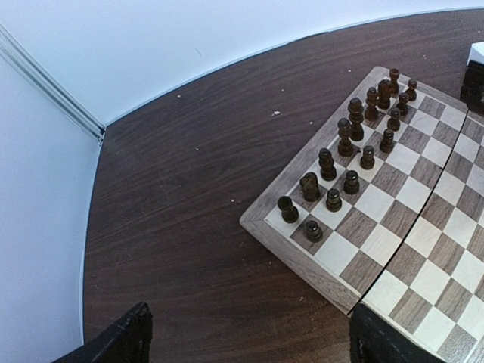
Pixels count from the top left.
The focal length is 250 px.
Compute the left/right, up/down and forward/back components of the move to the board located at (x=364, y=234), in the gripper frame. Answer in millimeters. 102 millimeters right, 39 millimeters down, 116 millimeters forward.
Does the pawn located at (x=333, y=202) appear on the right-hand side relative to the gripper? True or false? true
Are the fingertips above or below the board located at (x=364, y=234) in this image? Below.
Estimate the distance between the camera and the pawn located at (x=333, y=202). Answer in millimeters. Roughly 221 millimeters.
